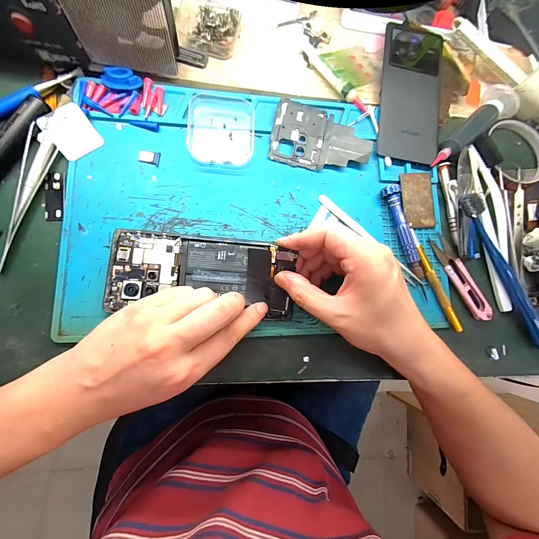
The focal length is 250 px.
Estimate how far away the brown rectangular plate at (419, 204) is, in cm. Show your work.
Opposite edges: (415, 172), (421, 228)
True span ~ 6.1 cm
Apparent span = sqrt((421 - 415)**2 + (228 - 172)**2) = 56 px
Distance = focal length * true span / apparent span = 250 * 6.1 / 56 = 27.2 cm
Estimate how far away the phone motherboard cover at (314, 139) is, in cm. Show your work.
Opposite edges: (272, 127), (370, 154)
True span ~ 10.7 cm
Apparent span = sqrt((370 - 272)**2 + (154 - 127)**2) = 102 px
Distance = focal length * true span / apparent span = 250 * 10.7 / 102 = 26.2 cm
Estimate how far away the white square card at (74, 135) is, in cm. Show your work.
Opposite edges: (55, 110), (87, 154)
True span ~ 5.0 cm
Apparent span = sqrt((87 - 55)**2 + (154 - 110)**2) = 54 px
Distance = focal length * true span / apparent span = 250 * 5.0 / 54 = 23.1 cm
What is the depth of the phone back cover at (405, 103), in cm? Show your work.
Opposite edges: (410, 23), (401, 160)
True span ~ 15.5 cm
Apparent span = sqrt((410 - 401)**2 + (160 - 23)**2) = 137 px
Distance = focal length * true span / apparent span = 250 * 15.5 / 137 = 28.3 cm
